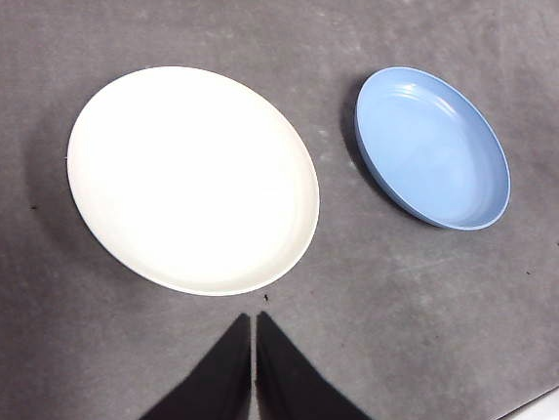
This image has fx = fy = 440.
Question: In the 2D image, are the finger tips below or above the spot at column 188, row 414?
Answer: above

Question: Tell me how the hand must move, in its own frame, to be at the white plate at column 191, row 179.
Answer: left: 5 cm / down: 3 cm / forward: 26 cm

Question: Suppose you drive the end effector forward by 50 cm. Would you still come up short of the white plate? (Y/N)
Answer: N

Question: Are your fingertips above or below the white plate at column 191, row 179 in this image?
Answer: below

